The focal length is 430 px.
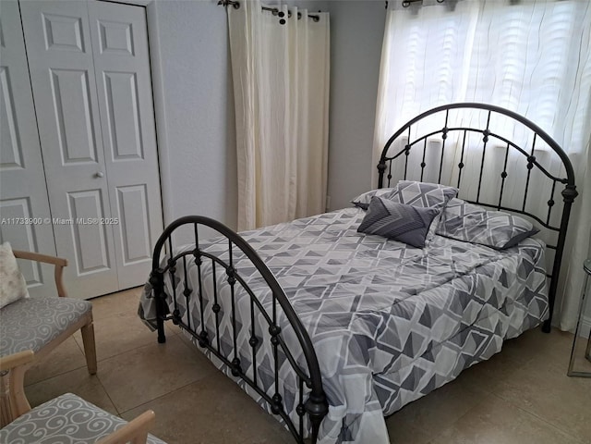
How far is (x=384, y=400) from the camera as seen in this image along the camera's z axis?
164 cm

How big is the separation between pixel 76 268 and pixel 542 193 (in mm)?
3118

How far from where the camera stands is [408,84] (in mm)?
3285

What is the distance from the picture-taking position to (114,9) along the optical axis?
112 inches

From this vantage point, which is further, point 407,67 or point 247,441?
point 407,67

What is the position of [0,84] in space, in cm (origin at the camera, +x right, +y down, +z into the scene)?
(-173, -80, 253)

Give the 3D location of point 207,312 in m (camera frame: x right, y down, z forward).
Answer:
(-0.43, 0.44, 2.10)

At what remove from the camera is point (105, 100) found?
292 centimetres

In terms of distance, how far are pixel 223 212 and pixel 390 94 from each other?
166 centimetres

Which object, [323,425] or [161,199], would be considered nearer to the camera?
[323,425]

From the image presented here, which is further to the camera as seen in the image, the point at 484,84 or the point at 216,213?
the point at 216,213

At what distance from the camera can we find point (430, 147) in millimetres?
3217

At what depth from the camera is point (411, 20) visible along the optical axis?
10.4 feet

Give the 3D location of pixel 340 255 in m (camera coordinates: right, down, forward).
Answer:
(0.24, 0.18, 2.33)

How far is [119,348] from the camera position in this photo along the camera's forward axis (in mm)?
2504

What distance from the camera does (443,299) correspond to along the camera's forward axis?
6.22 feet

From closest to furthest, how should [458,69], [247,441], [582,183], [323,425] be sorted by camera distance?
[323,425]
[247,441]
[582,183]
[458,69]

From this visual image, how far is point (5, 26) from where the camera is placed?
2.49 m

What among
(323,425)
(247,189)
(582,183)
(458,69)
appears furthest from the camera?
(247,189)

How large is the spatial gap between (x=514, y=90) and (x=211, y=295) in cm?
221

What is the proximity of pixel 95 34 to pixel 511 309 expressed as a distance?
3007mm

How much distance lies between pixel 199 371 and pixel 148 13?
2.38 meters

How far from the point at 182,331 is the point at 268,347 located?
44.9 inches
